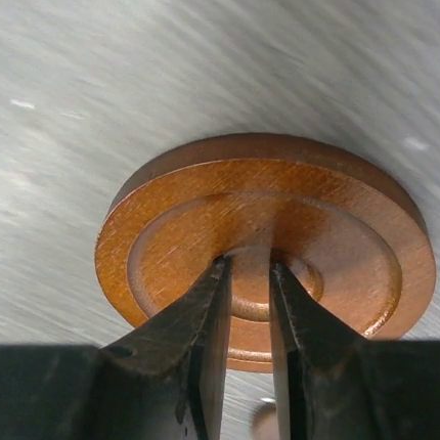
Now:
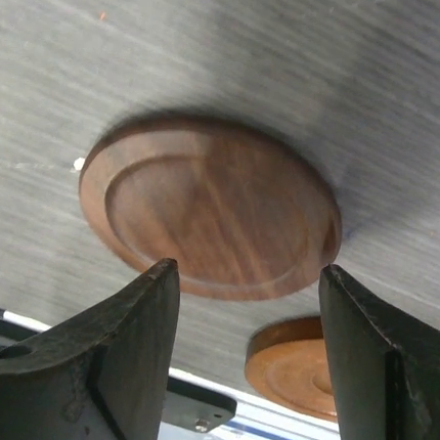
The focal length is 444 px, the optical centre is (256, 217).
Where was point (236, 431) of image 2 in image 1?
out of view
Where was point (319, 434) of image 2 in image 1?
out of view
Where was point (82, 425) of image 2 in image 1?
on the gripper
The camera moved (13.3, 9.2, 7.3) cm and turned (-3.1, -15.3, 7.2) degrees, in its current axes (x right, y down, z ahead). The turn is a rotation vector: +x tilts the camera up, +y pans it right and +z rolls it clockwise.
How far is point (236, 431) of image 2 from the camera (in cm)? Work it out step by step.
Match in image 1: out of view, so can't triangulate
Estimated depth ~ 34.3 cm
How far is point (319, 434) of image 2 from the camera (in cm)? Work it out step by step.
Match in image 1: out of view, so can't triangulate
Estimated depth ~ 32.5 cm
